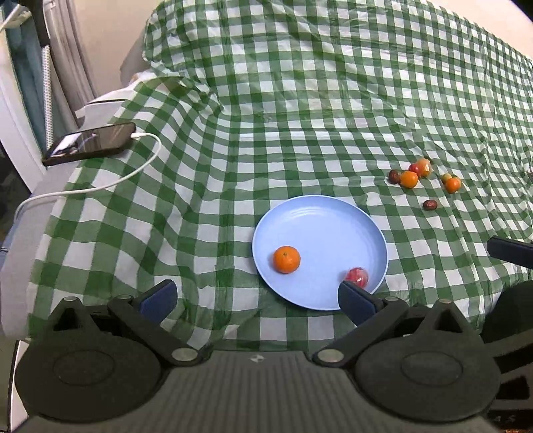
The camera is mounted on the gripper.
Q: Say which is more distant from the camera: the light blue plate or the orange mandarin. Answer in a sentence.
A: Given the light blue plate and the orange mandarin, the farther one from the lens is the light blue plate.
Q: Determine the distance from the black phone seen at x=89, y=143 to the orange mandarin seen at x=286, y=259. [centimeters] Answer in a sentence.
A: The straight-line distance between the black phone and the orange mandarin is 33.8 cm.
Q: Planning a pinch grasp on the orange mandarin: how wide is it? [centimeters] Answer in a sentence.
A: The orange mandarin measures 3.9 cm across.
